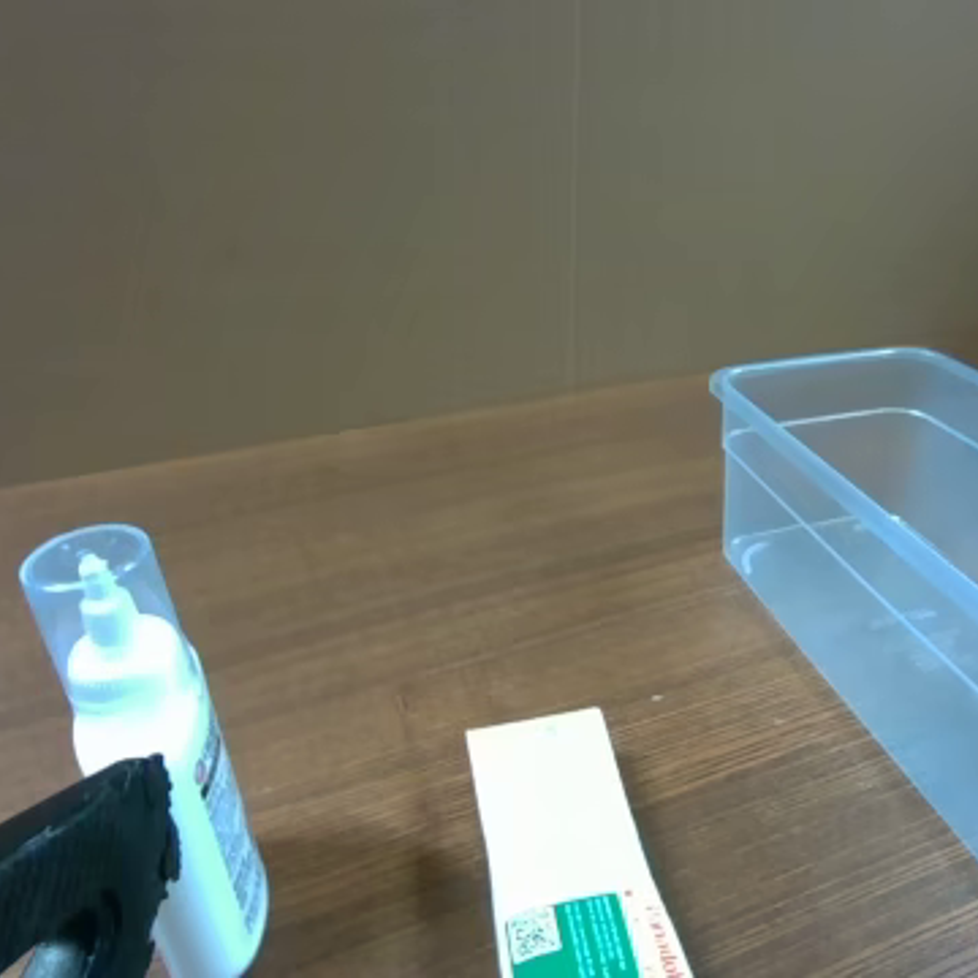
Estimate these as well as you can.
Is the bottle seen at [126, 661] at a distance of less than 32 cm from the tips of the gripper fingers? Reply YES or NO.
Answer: YES
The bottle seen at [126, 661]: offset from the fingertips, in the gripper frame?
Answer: 11.6 cm left, 5.9 cm down, 10.3 cm forward
